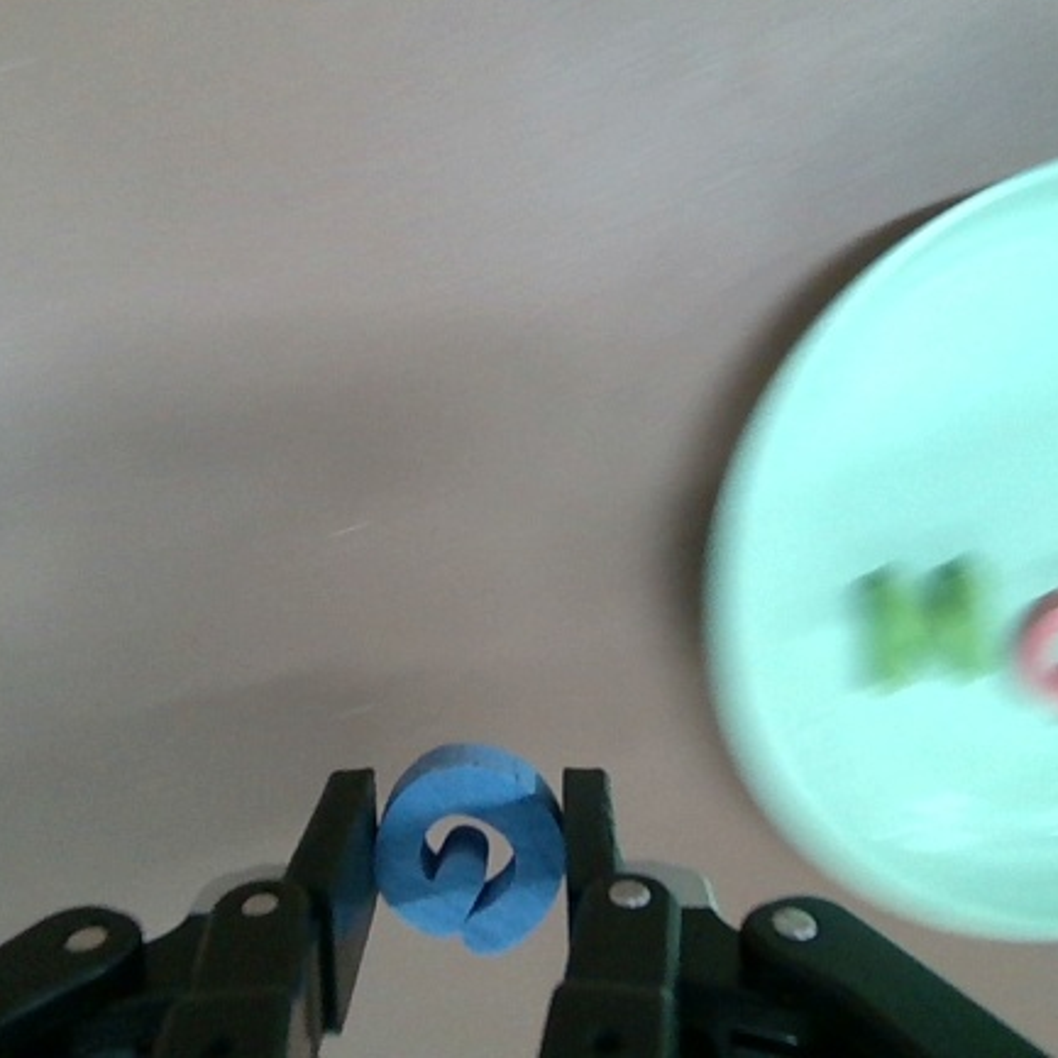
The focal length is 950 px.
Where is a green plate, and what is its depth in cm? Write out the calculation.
Location: (1051, 392)
Opposite edges: (1005, 184), (1005, 937)
Size in the image = 937 − 184 = 753 px
Actual size ≈ 19.0 cm
Depth = focal length × actual size ÷ size in the image = 950 × 19.0 ÷ 753 = 24.0 cm
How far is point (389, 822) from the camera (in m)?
0.154
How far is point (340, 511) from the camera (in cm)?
23.6
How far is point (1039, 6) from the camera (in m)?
0.223
